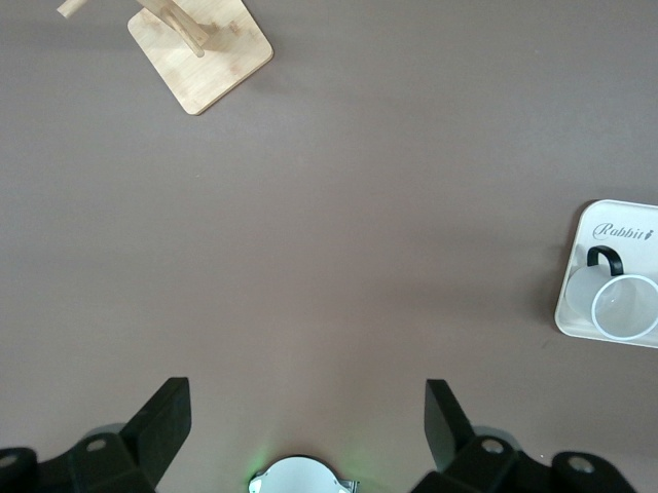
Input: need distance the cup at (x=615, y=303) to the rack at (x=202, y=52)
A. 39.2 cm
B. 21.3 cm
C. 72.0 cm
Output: C. 72.0 cm
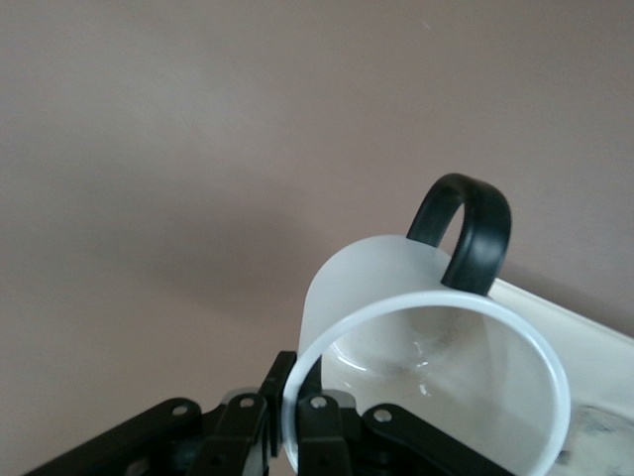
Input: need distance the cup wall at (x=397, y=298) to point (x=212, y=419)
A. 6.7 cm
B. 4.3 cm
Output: A. 6.7 cm
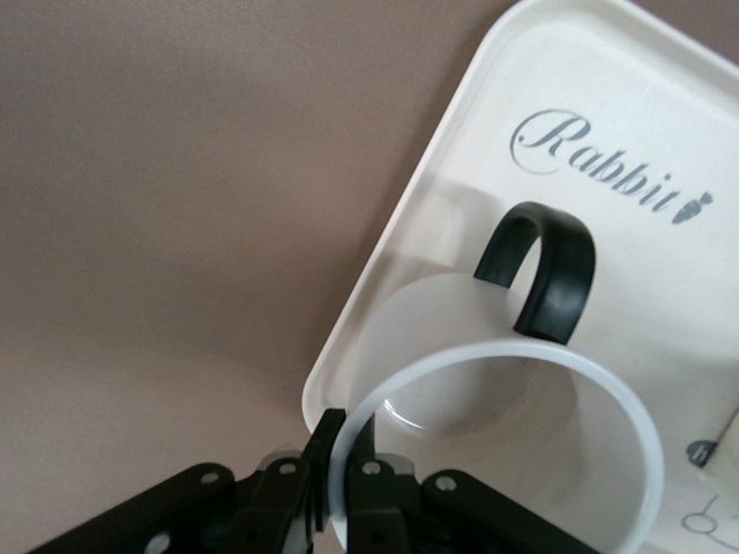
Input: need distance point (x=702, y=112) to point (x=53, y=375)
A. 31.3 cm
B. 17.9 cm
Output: A. 31.3 cm
